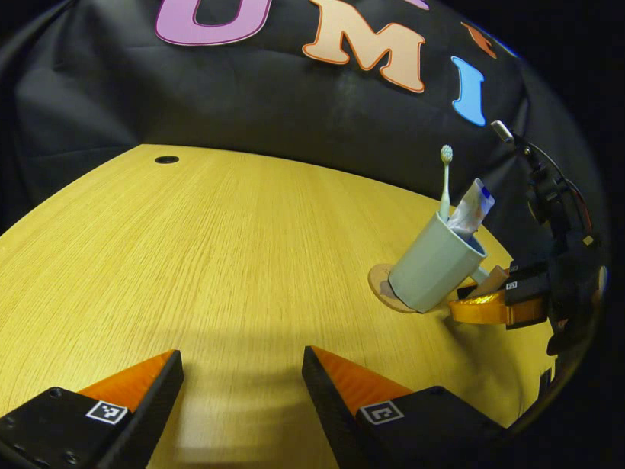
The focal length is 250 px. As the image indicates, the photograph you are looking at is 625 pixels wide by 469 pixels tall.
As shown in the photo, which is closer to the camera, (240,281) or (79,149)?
(240,281)

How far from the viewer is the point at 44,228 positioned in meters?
0.154

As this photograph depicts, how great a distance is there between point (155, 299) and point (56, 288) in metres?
0.097

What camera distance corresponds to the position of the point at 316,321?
18.5 cm

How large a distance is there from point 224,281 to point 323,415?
0.470 feet

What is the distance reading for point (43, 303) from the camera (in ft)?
0.309

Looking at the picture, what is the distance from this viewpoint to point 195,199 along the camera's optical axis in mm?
297

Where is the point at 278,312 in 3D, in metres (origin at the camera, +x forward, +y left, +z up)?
(0.180, 0.024, -0.069)

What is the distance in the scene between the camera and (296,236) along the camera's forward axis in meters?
0.282

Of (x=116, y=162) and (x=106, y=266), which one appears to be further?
(x=116, y=162)

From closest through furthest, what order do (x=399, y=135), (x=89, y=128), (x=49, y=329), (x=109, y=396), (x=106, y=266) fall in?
(x=109, y=396) < (x=49, y=329) < (x=106, y=266) < (x=89, y=128) < (x=399, y=135)

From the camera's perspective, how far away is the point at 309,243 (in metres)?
0.277

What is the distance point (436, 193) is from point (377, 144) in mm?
300

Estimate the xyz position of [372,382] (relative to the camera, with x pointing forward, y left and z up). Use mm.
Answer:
(96, -35, -78)

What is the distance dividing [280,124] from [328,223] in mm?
372

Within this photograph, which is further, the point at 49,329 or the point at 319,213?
the point at 319,213

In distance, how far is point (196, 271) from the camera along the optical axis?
18.8 centimetres

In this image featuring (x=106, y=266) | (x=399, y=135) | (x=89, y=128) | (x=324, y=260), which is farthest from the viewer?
(x=399, y=135)

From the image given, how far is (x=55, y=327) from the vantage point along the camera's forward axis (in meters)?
0.087

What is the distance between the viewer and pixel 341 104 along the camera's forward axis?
0.559 metres

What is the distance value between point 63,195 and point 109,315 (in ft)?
0.907

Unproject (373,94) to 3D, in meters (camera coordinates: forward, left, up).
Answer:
(0.555, -0.196, 0.425)

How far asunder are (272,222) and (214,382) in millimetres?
216
